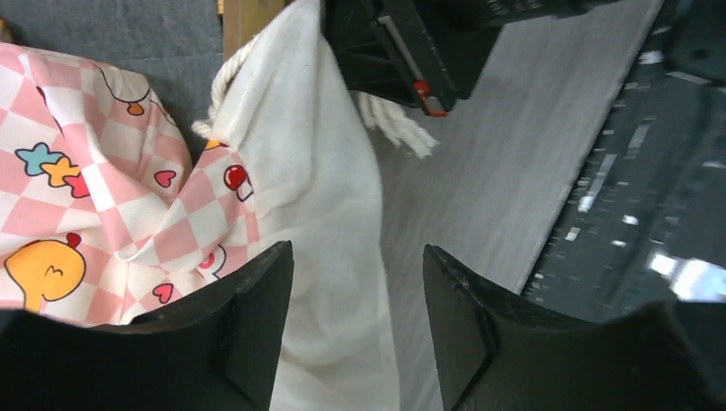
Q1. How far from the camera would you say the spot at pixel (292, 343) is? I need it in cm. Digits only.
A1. 15.7

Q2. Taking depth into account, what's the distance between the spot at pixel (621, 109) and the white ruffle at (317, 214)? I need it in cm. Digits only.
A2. 20.7

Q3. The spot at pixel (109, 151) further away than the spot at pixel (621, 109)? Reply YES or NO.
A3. NO

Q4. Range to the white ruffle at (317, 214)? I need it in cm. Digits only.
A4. 17.1

